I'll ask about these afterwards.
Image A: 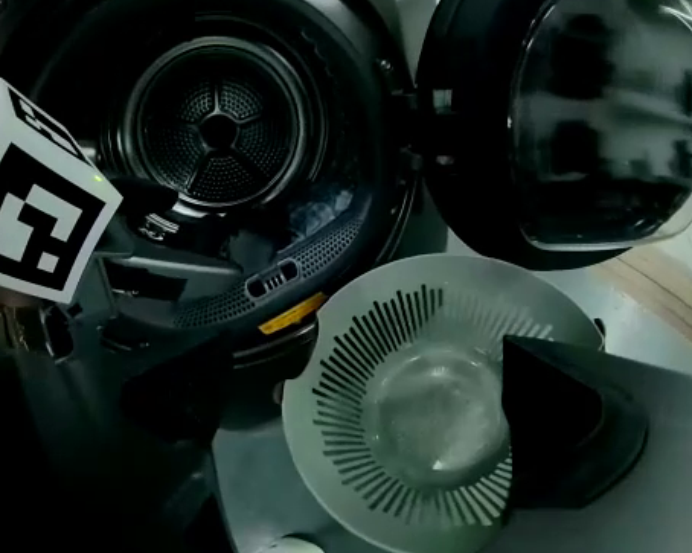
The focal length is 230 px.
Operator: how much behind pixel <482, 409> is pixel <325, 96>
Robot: 9.6 centimeters.
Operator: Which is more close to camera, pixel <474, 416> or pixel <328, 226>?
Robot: Pixel <328, 226>.
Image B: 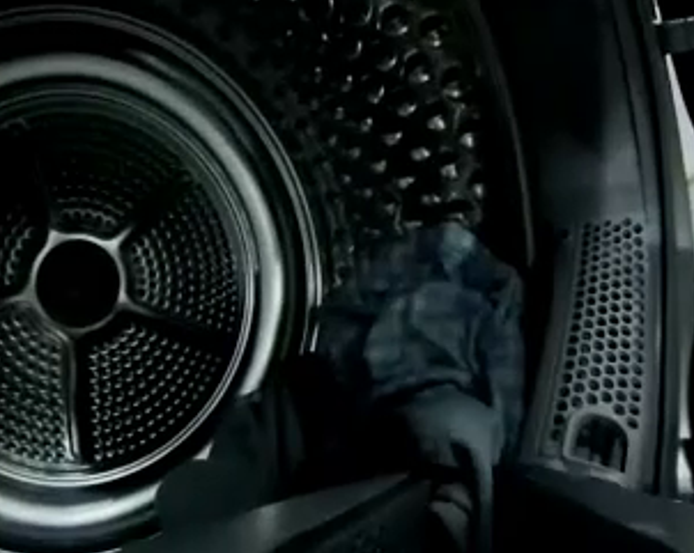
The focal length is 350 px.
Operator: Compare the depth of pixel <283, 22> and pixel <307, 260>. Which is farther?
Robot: Pixel <307, 260>.
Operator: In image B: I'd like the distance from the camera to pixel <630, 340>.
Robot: 13.0 centimeters.
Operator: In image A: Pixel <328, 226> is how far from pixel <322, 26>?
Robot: 25.3 centimeters.
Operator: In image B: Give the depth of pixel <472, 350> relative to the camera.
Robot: 22.7 centimeters.
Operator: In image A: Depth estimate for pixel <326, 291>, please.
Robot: 33.3 centimeters.
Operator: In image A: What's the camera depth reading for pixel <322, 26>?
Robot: 12.5 centimeters.
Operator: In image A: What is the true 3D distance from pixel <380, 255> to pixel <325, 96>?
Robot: 48.6 centimeters.
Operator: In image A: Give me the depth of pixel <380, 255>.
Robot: 33.7 centimeters.
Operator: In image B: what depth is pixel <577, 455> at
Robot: 11.0 centimeters.
